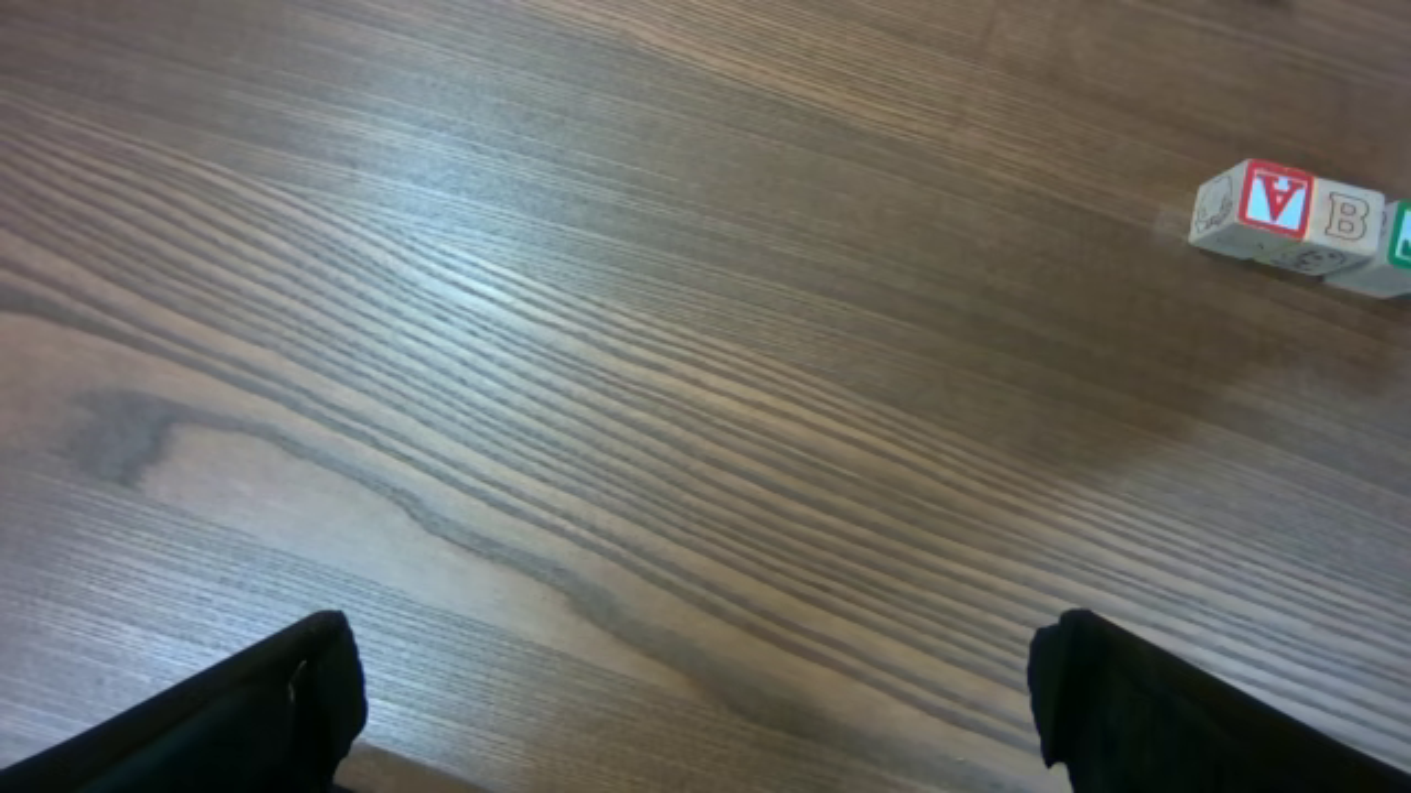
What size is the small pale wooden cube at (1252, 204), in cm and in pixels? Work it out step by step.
Actual size: about 4.3 cm
Edge pixels: (1242, 258), (1262, 161)
Size in the image = sqrt((1262 - 1242)^2 + (258 - 161)^2) = 99 px
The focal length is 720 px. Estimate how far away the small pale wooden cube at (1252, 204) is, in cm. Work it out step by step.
Depth = focal length * actual size / size in the image = 720 * 4.3 / 99 = 31.3 cm
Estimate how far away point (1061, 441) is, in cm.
32.1
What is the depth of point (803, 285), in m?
0.33
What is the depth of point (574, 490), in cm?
31.8
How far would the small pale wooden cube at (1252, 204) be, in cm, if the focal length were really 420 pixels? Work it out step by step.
Depth = focal length * actual size / size in the image = 420 * 4.3 / 99 = 18.2 cm
